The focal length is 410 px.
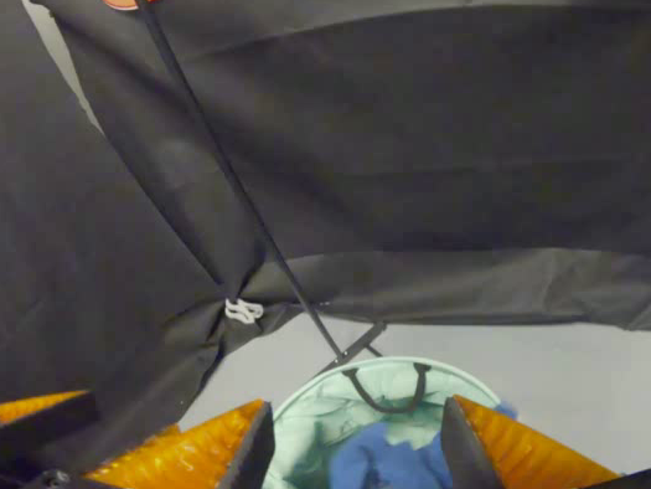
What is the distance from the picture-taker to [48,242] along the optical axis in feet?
2.629

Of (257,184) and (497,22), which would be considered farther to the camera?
(257,184)

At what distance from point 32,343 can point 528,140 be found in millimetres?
1268

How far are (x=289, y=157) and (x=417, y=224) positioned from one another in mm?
295

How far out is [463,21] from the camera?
0.461 meters

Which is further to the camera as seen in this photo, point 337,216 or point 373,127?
point 337,216

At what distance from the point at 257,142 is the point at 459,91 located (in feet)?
1.235

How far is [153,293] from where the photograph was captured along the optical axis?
949mm

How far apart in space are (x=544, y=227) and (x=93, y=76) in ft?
3.092

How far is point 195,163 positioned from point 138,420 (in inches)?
38.68

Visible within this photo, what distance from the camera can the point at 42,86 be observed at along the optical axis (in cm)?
57.3

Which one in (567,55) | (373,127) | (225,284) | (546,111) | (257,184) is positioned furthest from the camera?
(225,284)

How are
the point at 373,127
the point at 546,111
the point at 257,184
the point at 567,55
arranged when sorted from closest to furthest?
the point at 567,55 → the point at 546,111 → the point at 373,127 → the point at 257,184

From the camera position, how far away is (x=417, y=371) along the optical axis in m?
0.392

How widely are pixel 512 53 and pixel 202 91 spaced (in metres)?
0.525

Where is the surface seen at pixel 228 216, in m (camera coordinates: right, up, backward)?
(-0.202, 0.066, -0.810)

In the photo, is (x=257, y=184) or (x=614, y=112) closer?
(x=614, y=112)

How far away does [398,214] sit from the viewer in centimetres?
77.9

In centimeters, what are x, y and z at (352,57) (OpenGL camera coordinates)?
(3.7, 32.6, -55.2)

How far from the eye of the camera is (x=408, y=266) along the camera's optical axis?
0.927 meters

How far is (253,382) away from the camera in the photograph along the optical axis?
1.069 m

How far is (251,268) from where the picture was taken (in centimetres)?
92.5

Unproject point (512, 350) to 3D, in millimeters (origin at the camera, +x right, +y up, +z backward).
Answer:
(435, -283, -829)
